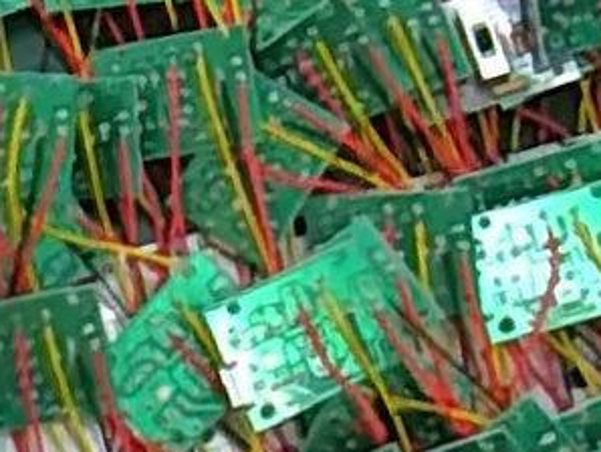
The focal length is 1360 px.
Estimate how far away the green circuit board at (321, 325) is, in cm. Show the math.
Edge pixels: (222, 385), (410, 272)
Physical span ≈ 4.3 cm
Apparent span = √((410 − 222)² + (385 − 272)²) = 219 px
Distance from the camera = focal length × physical span ÷ apparent span = 1360 × 4.3 ÷ 219 = 26.7 cm
